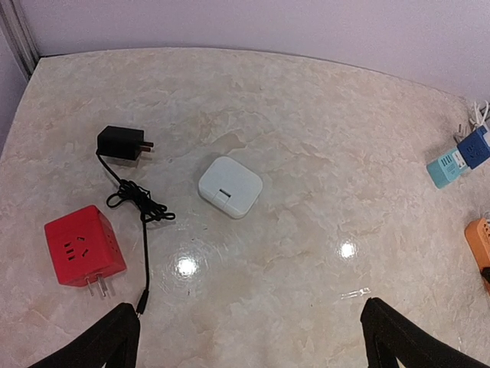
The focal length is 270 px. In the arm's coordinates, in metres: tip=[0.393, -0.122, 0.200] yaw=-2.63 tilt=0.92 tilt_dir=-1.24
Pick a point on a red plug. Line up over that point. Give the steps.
Red plug: at (82, 243)
Spot straight below the gripper: (210, 309)
Offset right in the picture ≈ -0.122 m
Offset up in the picture ≈ 0.050 m
Picture right, in the arm's axes = (cos(yaw), sin(yaw)) = (cos(-2.63), sin(-2.63)) = (-0.872, -0.490)
Picture up, in the arm's axes = (-sin(yaw), cos(yaw)) = (0.490, -0.872)
Move = offset right × picture right + offset up × picture up = -0.122 × (-0.872, -0.490) + 0.050 × (0.490, -0.872) = (0.131, 0.016) m
Target = tip + move = (0.393, -0.122) + (0.131, 0.016) = (0.524, -0.106) m
Distance to move = √(0.131² + 0.016²) = 0.132 m
Lined up to begin with (within 0.02 m)? 0.132 ≥ 0.02, so no
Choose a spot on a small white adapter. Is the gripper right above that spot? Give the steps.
Small white adapter: at (230, 187)
Spot straight below the gripper: (210, 309)
Offset right in the picture ≈ 0.020 m
Offset up in the picture ≈ 0.133 m
Picture right, in the arm's axes = (cos(yaw), sin(yaw)) = (cos(-2.63), sin(-2.63)) = (-0.872, -0.490)
Picture up, in the arm's axes = (-sin(yaw), cos(yaw)) = (0.490, -0.872)
Move = offset right × picture right + offset up × picture up = 0.020 × (-0.872, -0.490) + 0.133 × (0.490, -0.872) = (0.048, -0.126) m
Target = tip + move = (0.393, -0.122) + (0.048, -0.126) = (0.441, -0.248) m
Distance to move = √(0.048² + (-0.126)²) = 0.135 m
Lined up (within 0.02 m)? 0.135 ≥ 0.02, so no
